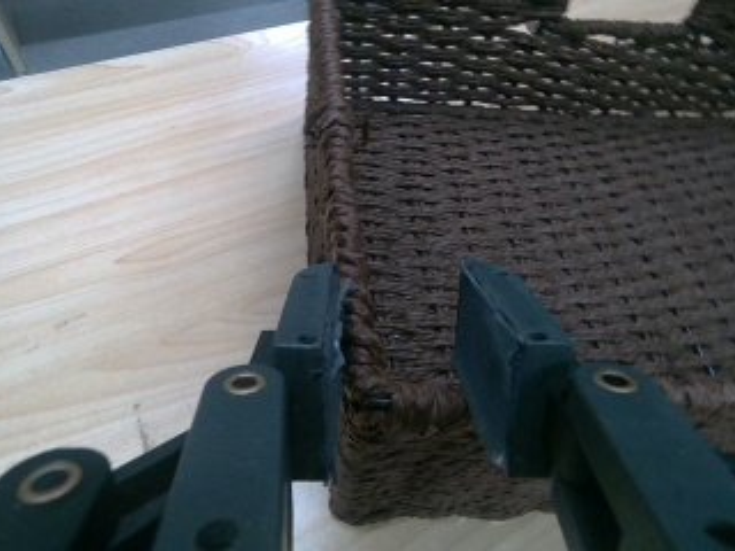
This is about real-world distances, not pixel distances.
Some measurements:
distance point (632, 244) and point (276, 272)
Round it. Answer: From point (632, 244) to point (276, 272) it is 7 inches.
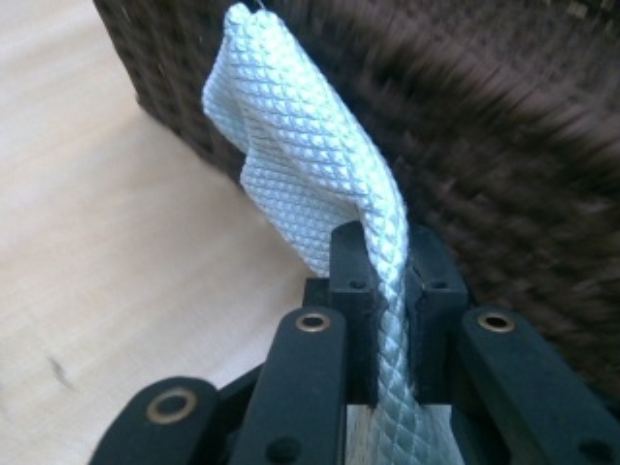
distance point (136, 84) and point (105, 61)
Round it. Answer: From point (136, 84) to point (105, 61) it is 3 inches.
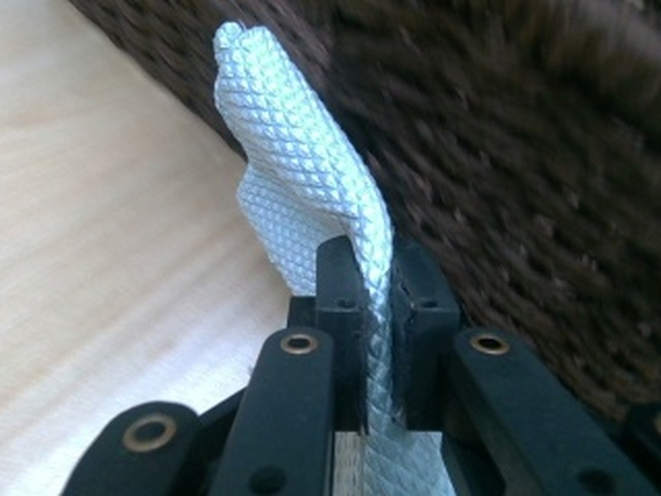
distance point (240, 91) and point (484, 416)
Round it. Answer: From point (240, 91) to point (484, 416) it is 3 inches.
